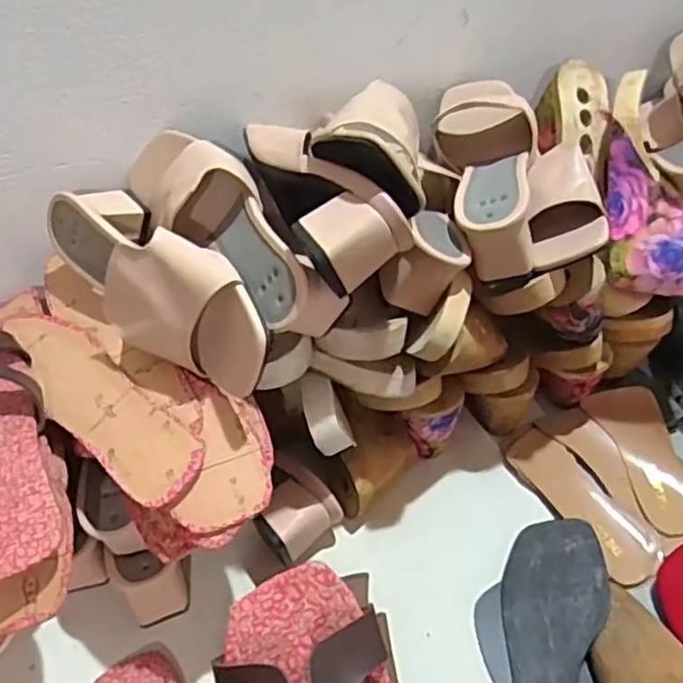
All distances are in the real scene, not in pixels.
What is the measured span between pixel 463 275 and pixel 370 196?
0.134 metres

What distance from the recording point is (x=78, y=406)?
1.675 feet

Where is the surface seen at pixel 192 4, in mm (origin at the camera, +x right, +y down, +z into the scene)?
(-118, -267, 543)

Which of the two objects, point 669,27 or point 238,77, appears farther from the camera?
point 669,27

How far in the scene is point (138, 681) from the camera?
537mm

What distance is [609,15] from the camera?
71.0cm

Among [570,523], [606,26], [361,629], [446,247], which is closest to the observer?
[361,629]

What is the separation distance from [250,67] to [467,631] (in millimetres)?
512

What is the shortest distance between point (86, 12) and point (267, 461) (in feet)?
1.195

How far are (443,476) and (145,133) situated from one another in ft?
1.383

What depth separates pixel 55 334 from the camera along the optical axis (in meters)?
0.552

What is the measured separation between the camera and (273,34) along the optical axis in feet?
1.905

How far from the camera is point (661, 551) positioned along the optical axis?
608 millimetres

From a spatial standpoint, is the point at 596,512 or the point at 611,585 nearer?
the point at 611,585

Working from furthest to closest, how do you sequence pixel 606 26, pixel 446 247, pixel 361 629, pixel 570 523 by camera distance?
pixel 606 26 > pixel 570 523 > pixel 446 247 > pixel 361 629

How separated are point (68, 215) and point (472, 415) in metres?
0.435

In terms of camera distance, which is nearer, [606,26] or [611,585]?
[611,585]

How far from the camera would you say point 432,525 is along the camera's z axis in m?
0.640

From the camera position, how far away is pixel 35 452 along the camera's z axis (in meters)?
0.480

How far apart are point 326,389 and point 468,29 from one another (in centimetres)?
38.2

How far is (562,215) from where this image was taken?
1.927 feet

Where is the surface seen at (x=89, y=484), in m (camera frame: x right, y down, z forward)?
(-0.193, 0.109, 0.526)

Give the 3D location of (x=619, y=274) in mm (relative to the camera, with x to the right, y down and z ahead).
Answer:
(251, -60, 617)
